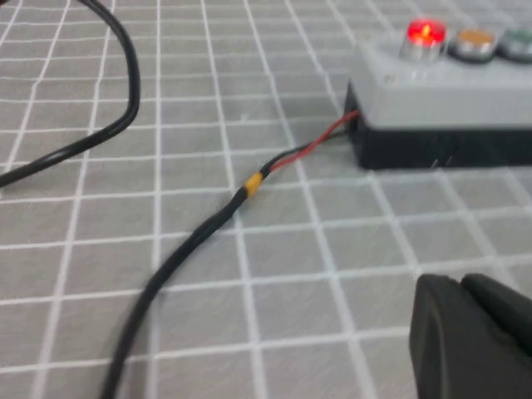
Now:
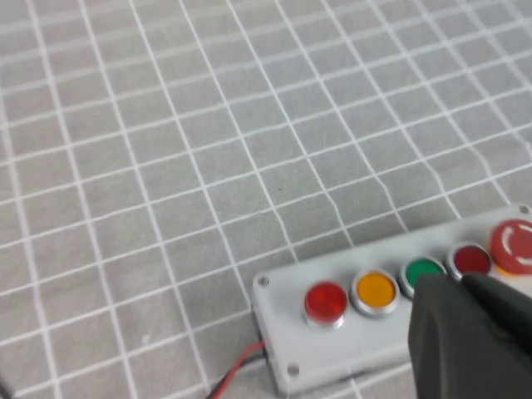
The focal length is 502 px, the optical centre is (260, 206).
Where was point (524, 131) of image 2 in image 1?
out of view
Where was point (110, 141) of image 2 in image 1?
[238, 22]
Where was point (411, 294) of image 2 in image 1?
[509, 48]
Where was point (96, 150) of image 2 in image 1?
[225, 24]
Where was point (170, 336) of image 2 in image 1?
[265, 119]
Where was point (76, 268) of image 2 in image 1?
[193, 75]
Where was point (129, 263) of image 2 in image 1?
[238, 79]
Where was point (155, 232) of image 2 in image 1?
[264, 67]
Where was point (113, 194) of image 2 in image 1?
[233, 45]
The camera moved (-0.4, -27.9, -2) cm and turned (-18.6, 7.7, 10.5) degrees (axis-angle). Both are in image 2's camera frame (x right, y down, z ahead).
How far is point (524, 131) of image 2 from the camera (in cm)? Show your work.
Same point in image 1: out of view, so can't triangulate
Estimated depth ≈ 46.7 cm
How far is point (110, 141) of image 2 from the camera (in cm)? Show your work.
Same point in image 1: (238, 22)
Lens distortion: small
Without the rotation = (238, 22) rotated by (18.6, -7.7, -10.5) degrees = (99, -187)
Parallax in y = -187 − 141 = -328 px
Pixels from centre = -187 − 206 = -393 px
Depth = (focal length × move down − pixels from centre × move ahead) ÷ parallax = (502 × (-27.9) − (-393) × (-2)) ÷ (-328) = (-14005.8 − 786) ÷ (-328) = -14791.8 ÷ (-328) = 45.1 cm
